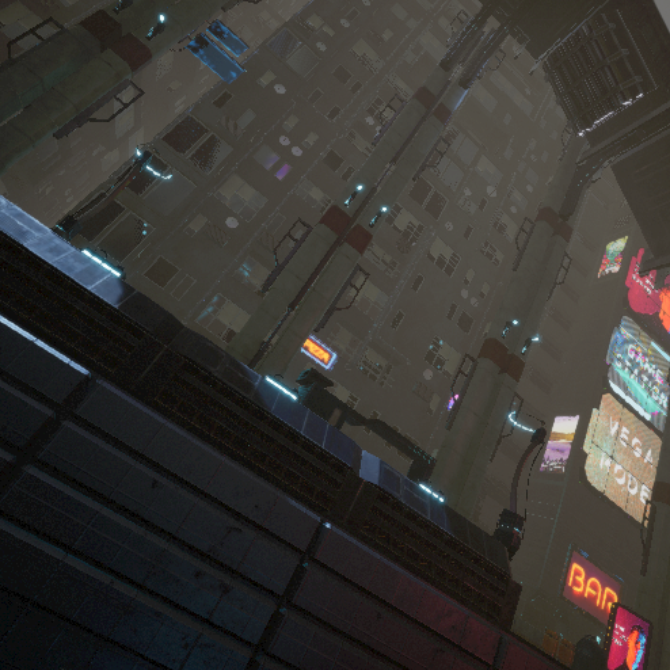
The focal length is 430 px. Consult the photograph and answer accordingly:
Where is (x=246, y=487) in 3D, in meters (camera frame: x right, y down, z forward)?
(-1.94, 3.32, 9.89)

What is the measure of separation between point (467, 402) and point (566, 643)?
9974 millimetres

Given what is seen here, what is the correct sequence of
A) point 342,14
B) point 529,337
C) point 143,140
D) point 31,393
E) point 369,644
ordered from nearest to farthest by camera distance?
1. point 31,393
2. point 369,644
3. point 529,337
4. point 342,14
5. point 143,140

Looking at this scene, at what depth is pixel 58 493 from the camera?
856 centimetres

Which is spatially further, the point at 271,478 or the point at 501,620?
the point at 501,620

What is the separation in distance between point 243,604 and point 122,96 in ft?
94.0

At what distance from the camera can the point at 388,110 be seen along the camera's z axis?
28.7 meters

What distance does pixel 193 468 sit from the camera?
9.54 meters

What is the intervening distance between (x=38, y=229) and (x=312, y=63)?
21199mm

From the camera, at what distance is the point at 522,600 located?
2639cm

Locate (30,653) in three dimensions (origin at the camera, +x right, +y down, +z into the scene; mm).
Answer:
(-5308, 5521, 8209)

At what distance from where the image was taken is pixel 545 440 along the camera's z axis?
102 ft

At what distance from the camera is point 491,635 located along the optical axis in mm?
11644

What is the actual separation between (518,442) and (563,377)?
6.67 metres

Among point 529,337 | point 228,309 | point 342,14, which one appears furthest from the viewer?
point 342,14

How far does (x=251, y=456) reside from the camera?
34.8ft

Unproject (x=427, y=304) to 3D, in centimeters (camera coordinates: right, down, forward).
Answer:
(584, -199, 2683)

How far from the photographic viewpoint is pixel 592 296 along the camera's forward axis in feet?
117

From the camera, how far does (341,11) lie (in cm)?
2657

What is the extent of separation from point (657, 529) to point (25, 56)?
108 feet

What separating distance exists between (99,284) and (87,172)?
28280 millimetres

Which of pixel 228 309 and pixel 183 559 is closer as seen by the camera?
pixel 183 559

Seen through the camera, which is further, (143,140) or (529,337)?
(143,140)
